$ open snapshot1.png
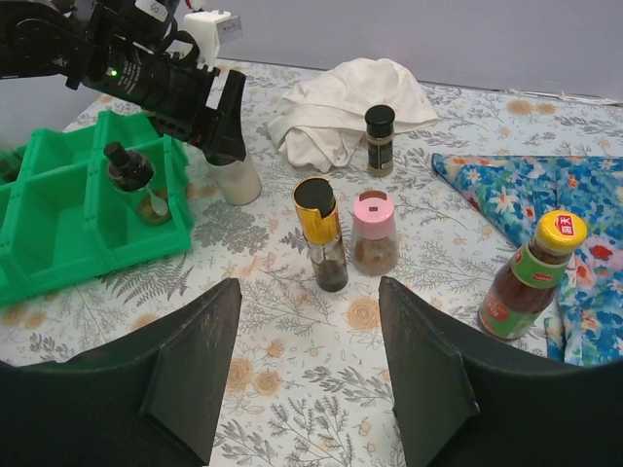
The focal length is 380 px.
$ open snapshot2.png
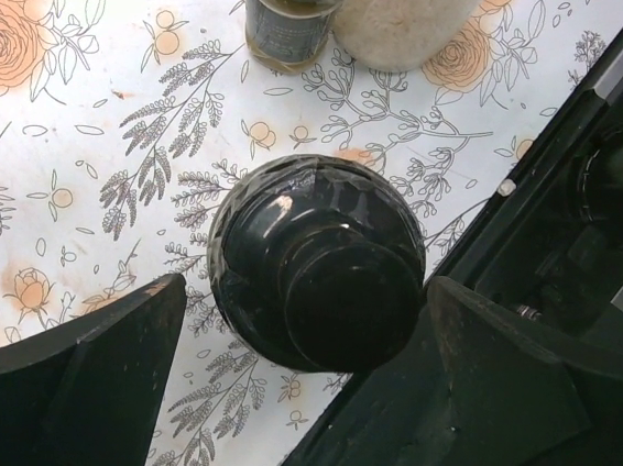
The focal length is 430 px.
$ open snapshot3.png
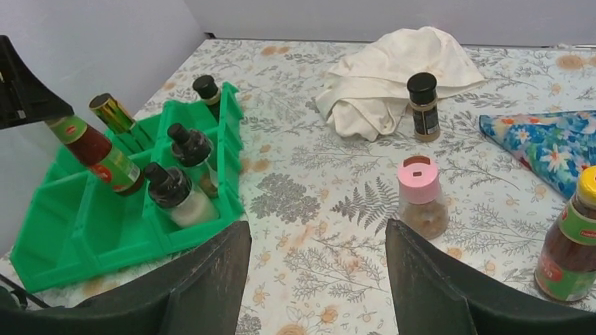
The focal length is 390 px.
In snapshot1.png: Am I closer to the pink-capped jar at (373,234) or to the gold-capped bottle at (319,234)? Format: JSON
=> {"value": "gold-capped bottle"}
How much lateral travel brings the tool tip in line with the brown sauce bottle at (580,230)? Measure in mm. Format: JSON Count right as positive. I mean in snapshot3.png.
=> {"right_mm": 217}
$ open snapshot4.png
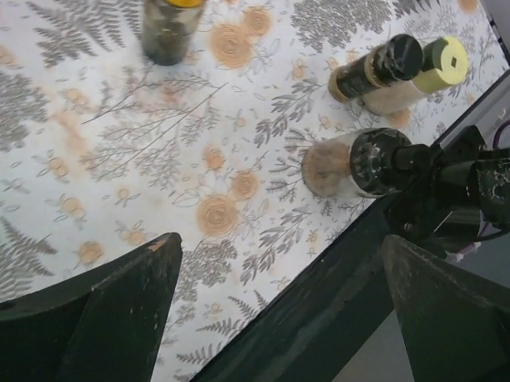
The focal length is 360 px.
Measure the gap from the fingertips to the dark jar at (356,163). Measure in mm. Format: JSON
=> {"value_mm": 177}
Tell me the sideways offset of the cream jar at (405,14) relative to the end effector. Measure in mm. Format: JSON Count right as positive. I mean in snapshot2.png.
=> {"right_mm": 37}
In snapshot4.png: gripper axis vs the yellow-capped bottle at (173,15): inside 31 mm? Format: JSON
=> {"value": false}
